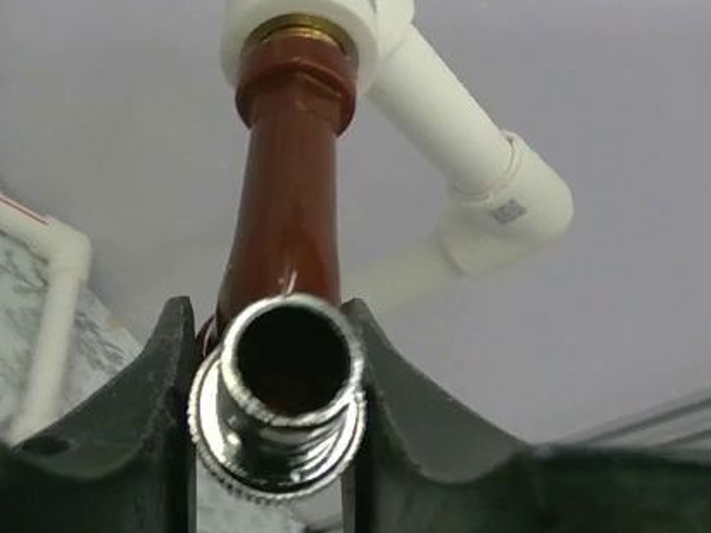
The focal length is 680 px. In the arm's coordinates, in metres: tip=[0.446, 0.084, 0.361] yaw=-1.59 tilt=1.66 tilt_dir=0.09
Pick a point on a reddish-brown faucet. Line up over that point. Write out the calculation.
Reddish-brown faucet: pixel (290, 192)
Going straight down, the gripper lands: left of the picture
Error right in the picture ≈ -0.022 m (measured in the arm's xy plane; from this camera angle, the point appears right of the landing spot)
Error up in the picture ≈ 0.005 m
Picture right, in the arm's axes = (cos(yaw), sin(yaw)) = (cos(-1.59), sin(-1.59)) = (-0.019, -1.000)
Picture up, in the arm's axes = (-sin(yaw), cos(yaw)) = (1.000, -0.019)
Move = error right × picture right + error up × picture up = -0.022 × (-0.019, -1.000) + 0.005 × (1.000, -0.019) = (0.005, 0.022) m
New position = tip + move = (0.446, 0.084) + (0.005, 0.022) = (0.451, 0.106) m
Distance to move = √(0.005² + 0.022²) = 0.023 m
Lined up before moving (within 0.02 m)? 0.023 ≥ 0.02, so no
